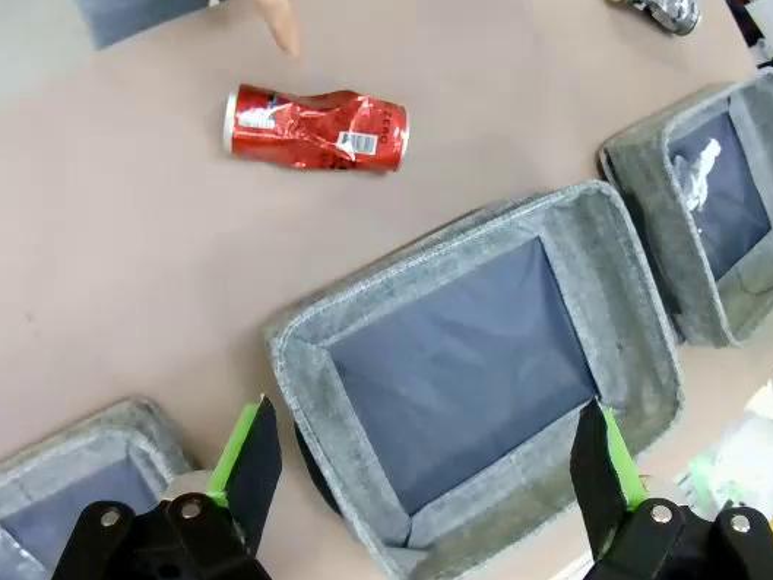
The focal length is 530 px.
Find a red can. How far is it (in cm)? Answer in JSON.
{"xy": [339, 129], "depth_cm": 37.6}
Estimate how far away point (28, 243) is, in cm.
32.2
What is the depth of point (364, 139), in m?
0.383
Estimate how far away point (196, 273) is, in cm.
37.6
